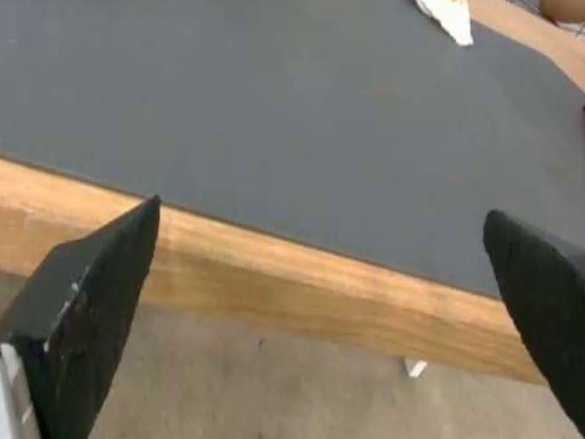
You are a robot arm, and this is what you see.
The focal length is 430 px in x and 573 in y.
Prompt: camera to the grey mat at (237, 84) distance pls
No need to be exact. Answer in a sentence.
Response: Seen from the camera, the grey mat at (237, 84) lies at a depth of 20 cm.

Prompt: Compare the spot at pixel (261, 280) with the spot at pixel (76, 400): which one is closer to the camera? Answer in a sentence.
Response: Comparing how far the spot at pixel (261, 280) and the spot at pixel (76, 400) are from the camera, the nearer is the spot at pixel (76, 400).

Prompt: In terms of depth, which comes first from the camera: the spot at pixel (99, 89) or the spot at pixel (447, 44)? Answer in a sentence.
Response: Depth-wise, of the spot at pixel (99, 89) and the spot at pixel (447, 44), the nearer is the spot at pixel (99, 89).

